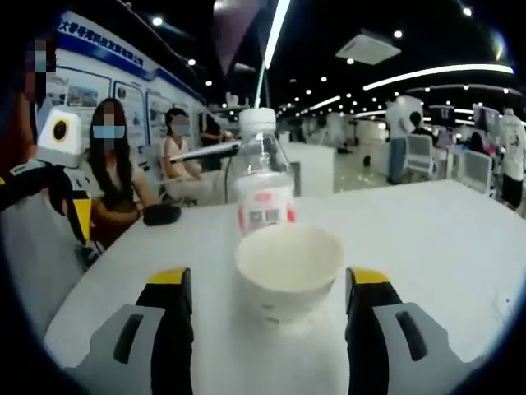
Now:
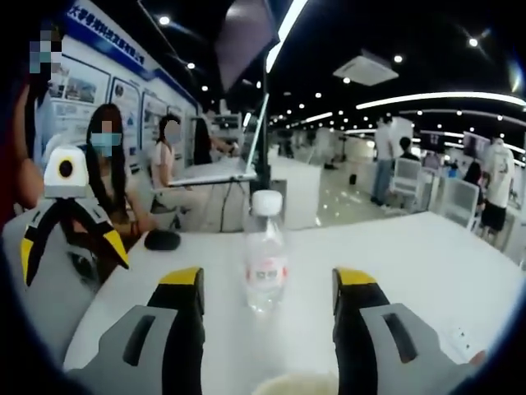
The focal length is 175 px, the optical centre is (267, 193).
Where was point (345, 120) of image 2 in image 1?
[354, 103]
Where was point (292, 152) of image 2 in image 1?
[305, 139]
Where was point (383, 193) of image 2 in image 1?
[398, 174]
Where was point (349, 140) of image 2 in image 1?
[360, 123]
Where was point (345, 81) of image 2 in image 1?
[349, 61]
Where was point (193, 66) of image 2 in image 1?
[194, 62]
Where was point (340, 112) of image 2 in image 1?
[348, 95]
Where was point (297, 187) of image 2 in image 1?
[310, 168]
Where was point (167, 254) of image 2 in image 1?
[166, 228]
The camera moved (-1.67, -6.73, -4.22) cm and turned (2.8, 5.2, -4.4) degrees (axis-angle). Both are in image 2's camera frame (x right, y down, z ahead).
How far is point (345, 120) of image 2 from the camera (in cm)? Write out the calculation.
Match in image 1: (354, 103)
Lens distortion: too large to triangulate
Depth by eye: about 435.8 cm
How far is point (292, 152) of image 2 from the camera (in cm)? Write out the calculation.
Match in image 1: (305, 139)
Lens distortion: small
Without the rotation = (305, 139) rotated by (-2.8, -5.2, 4.4) degrees = (292, 151)
Parallax in y = 151 - 152 = -1 px, too small to triangulate
Depth by eye: about 465.8 cm
